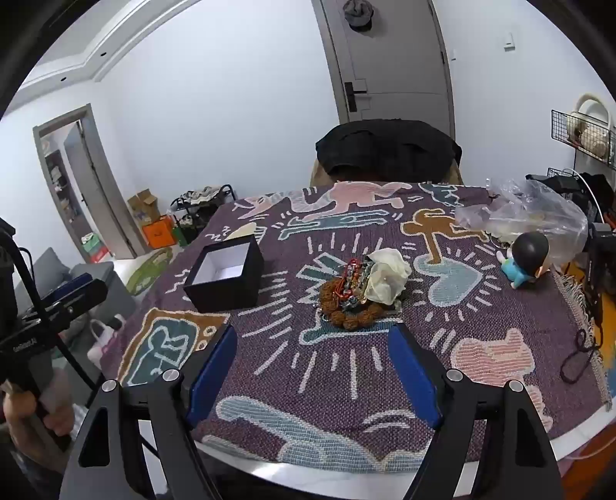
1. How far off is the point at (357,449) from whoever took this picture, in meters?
Somewhere near 0.167 meters.
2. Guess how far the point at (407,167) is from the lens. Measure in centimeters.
Depth: 64.9 centimeters.
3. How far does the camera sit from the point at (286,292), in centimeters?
35.6 centimeters from the camera.
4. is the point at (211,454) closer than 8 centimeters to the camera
No
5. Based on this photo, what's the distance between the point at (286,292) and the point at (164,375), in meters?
~0.288 meters
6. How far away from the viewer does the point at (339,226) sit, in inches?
About 18.8 inches from the camera.
